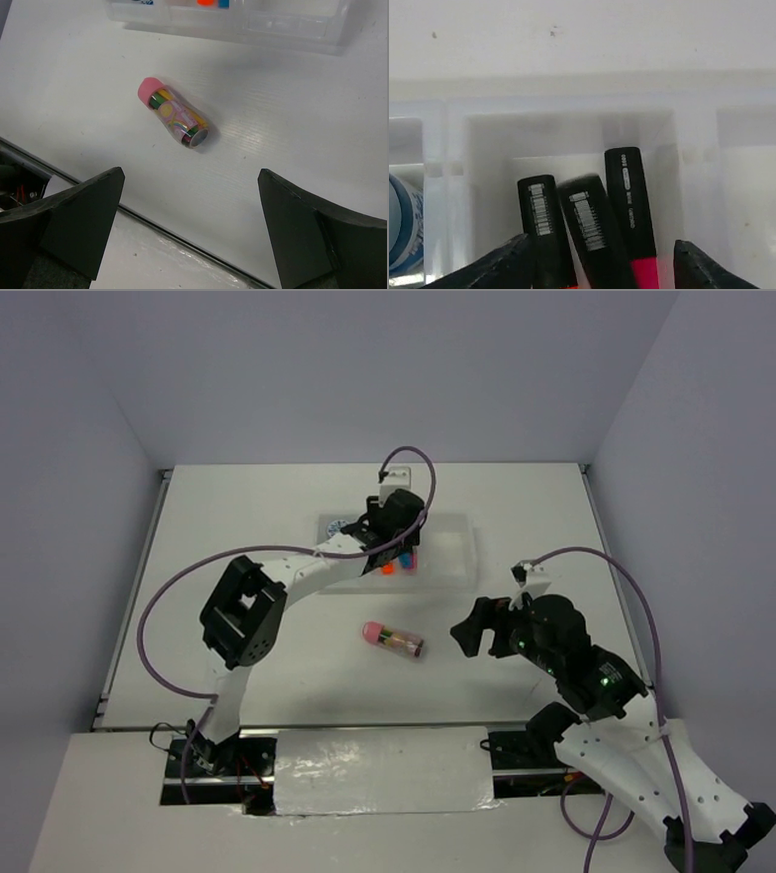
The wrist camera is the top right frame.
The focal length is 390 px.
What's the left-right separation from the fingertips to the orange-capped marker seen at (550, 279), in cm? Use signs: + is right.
-3.3

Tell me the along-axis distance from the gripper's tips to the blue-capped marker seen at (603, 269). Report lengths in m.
0.029

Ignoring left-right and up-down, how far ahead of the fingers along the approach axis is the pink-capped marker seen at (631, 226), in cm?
6.1

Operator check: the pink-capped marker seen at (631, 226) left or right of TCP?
right

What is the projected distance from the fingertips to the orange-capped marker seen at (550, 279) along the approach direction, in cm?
2.7

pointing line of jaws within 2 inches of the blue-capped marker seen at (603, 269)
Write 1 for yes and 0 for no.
0

